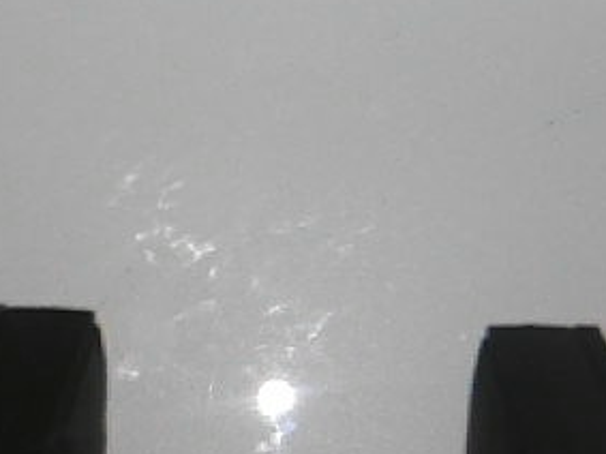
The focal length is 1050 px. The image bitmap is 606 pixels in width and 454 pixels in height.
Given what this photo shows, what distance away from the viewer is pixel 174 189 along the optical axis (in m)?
0.469

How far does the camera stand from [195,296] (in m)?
0.431

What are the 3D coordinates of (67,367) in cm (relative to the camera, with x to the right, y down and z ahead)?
(-2.3, 1.4, 10.4)

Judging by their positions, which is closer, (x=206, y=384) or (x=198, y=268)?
(x=206, y=384)

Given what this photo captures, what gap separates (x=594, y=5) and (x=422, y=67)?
9.4cm

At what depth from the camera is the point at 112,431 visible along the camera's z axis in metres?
0.398

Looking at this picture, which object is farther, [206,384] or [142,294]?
[142,294]

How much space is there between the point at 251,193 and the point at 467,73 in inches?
4.78

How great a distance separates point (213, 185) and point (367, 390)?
12.5 cm

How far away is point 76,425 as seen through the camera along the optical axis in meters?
0.103

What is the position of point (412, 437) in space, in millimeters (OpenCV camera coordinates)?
(39, 75, 384)

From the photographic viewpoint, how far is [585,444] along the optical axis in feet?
0.311

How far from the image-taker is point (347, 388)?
398 mm

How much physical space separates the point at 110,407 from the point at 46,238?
0.303 feet

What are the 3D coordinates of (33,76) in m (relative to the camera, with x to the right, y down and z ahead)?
(-0.137, -0.076, 0.527)

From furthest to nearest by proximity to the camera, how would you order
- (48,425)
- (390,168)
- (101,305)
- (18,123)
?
(18,123)
(390,168)
(101,305)
(48,425)

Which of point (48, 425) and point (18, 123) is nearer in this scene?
point (48, 425)

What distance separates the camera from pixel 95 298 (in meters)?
0.436

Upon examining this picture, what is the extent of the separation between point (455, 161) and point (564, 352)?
0.359 m

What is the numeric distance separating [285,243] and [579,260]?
11.9 centimetres

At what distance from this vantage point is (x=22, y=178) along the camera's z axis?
484 millimetres

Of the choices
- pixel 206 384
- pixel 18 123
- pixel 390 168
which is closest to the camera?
pixel 206 384

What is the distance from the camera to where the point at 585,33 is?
19.86 inches
